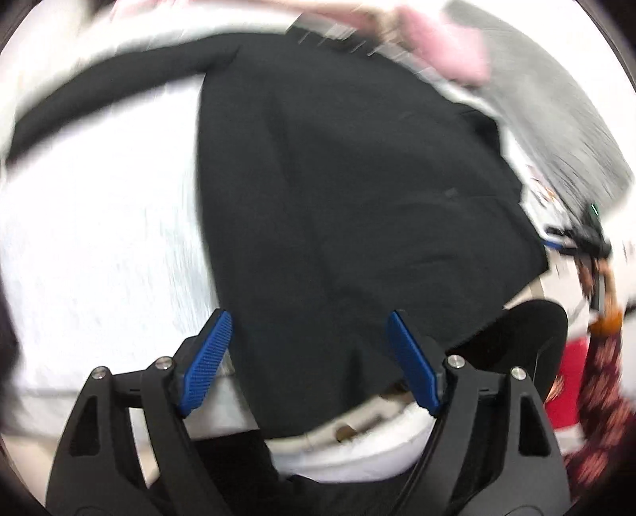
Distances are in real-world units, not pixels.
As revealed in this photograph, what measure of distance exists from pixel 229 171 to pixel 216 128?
60 millimetres

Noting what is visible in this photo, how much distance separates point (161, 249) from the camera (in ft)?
0.513

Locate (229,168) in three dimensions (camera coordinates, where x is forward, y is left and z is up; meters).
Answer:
(0.189, 0.069, 0.072)

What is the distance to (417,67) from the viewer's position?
65.2 centimetres

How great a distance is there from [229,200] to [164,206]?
2.20 inches

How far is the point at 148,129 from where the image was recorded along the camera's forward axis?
187 millimetres

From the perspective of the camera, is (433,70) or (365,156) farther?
(433,70)

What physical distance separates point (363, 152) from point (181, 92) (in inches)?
9.06

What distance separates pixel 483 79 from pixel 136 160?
136.9 cm

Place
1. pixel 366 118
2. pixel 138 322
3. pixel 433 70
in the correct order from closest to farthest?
pixel 138 322, pixel 366 118, pixel 433 70

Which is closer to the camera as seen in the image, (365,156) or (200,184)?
(200,184)

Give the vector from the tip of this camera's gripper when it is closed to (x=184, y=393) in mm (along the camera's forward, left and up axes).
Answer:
(-71, 39, -9)

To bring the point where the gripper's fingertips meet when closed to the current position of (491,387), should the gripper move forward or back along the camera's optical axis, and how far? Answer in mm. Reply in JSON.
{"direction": "back", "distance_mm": 72}

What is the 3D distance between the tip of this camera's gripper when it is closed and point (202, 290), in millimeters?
80

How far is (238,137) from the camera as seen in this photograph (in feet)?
0.670

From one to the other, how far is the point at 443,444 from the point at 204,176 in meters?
0.218

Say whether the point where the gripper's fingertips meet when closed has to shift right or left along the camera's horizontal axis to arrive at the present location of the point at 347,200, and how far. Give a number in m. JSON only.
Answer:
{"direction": "right", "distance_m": 0.031}

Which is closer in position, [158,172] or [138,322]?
[138,322]

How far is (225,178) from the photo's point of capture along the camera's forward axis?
18.5 cm

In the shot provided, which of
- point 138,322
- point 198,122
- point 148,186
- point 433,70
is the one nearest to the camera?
point 138,322

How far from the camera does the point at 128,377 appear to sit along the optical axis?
0.061 m

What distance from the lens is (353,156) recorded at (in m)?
0.230

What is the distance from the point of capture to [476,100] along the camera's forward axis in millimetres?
820

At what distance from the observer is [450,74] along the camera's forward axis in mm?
660

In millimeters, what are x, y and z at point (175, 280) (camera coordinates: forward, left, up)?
(152, 96, -19)

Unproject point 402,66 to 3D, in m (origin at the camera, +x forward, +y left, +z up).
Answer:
(0.471, -0.238, 0.489)

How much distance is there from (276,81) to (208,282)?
25.2 centimetres
